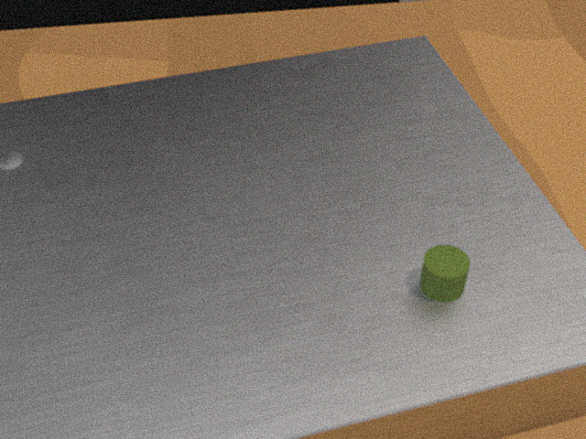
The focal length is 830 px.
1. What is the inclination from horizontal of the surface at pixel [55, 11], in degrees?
90
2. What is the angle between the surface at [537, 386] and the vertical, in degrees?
0
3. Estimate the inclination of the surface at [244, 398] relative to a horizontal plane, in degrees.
0
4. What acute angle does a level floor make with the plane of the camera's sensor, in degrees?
46
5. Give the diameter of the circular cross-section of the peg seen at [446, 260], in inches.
0.5
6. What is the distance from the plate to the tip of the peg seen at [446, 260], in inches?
0.4
